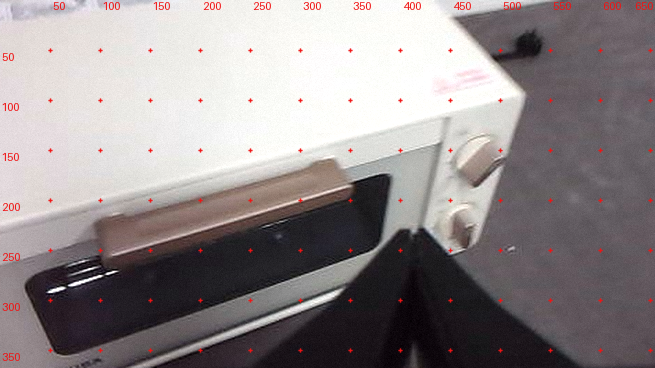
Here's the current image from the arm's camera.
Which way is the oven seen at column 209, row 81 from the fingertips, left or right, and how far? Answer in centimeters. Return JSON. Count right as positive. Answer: {"right_cm": -12.9}
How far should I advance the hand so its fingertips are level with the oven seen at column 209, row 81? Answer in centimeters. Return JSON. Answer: {"answer_cm": 27.8}
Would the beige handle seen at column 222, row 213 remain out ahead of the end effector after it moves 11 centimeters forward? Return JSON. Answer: {"answer": true}
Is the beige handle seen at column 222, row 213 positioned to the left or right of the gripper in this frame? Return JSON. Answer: {"answer": "left"}
